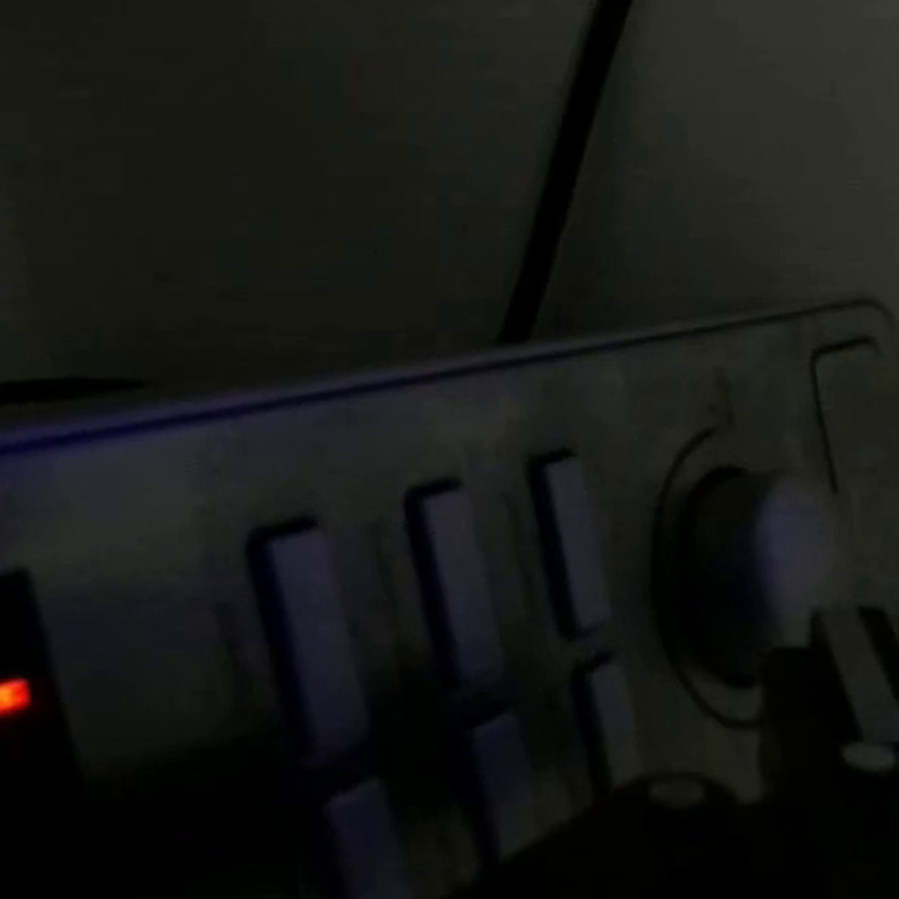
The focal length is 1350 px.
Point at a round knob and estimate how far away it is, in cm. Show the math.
Position in the image: (760, 539)
Edges: (745, 684), (773, 475)
Apparent size = √((773 − 745)² + (684 − 475)²) = 211 px
True size ≈ 3.2 cm
Distance from the camera = focal length × true size ÷ apparent size = 1350 × 3.2 ÷ 211 = 20.5 cm
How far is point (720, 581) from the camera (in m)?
0.196
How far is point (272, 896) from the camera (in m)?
0.135
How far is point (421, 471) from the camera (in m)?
0.156
